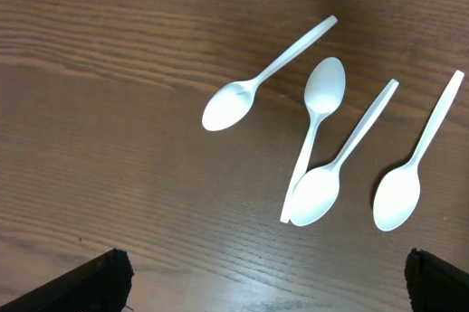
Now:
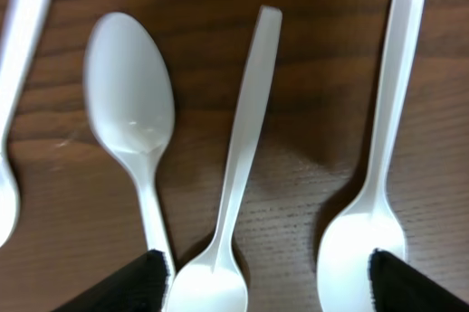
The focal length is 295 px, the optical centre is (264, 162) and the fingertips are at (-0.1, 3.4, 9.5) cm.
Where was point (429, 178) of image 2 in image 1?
[436, 171]
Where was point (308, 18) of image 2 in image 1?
[408, 89]
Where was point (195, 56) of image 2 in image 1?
[358, 85]
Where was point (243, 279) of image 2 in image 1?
[339, 185]
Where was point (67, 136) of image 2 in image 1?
[286, 93]
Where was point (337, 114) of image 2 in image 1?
[406, 129]
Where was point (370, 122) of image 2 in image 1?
[419, 136]
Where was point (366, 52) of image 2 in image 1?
[426, 109]
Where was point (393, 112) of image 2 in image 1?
[430, 135]
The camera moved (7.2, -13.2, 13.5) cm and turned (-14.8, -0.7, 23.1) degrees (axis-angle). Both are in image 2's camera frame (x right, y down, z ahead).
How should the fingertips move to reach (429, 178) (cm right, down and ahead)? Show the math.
In image 1: (436, 171)
Lens distortion: small
Corrected for the turn = (436, 171) rotated by (14.8, 0.7, -23.1) degrees = (424, 21)
Disparity in y = 21 − 178 = -157 px
Pixels from centre = 21 − 162 = -141 px
Depth = (focal length × move down − pixels from centre × move ahead) ÷ disparity = (295 × (-13.2) − (-141) × 13.5) ÷ (-157) = (-3894 − (-1903.5)) ÷ (-157) = -1990.5 ÷ (-157) = 12.7 cm
Right of the camera = (x − centre x) × depth ÷ focal length = (429 − 264) × 12.7 ÷ 295 = 7.1 cm
Down from the camera = (y − centre y) × depth ÷ focal length = (178 − 162) × 12.7 ÷ 295 = 0.7 cm
From the fingertips = (right, down, depth) − fingertips = (7.1, 0.7, 12.7) − (-0.1, 3.4, 9.5) = (7.2, -2.7, 3.2) cm
If I closed now, would that point be between the fingertips? no
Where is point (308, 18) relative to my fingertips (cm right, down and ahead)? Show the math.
In image 1: (408, 89)
Lens distortion: small
Corrected for the turn = (408, 89) rotated by (14.8, 0.7, -23.1) degrees = (370, -60)
Disparity in y = -60 − 18 = -78 px
Pixels from centre = -60 − 162 = -222 px
Depth = (focal length × move down − pixels from centre × move ahead) ÷ disparity = (295 × (-13.2) − (-222) × 13.5) ÷ (-78) = (-3894 − (-2997)) ÷ (-78) = -897 ÷ (-78) = 11.5 cm
Right of the camera = (x − centre x) × depth ÷ focal length = (308 − 264) × 11.5 ÷ 295 = 1.7 cm
Down from the camera = (y − centre y) × depth ÷ focal length = (18 − 162) × 11.5 ÷ 295 = -5.6 cm
From the fingertips = (right, down, depth) − fingertips = (1.7, -5.6, 11.5) − (-0.1, 3.4, 9.5) = (1.8, -9.0, 2.0) cm
If I closed now, would that point be between the fingertips? no
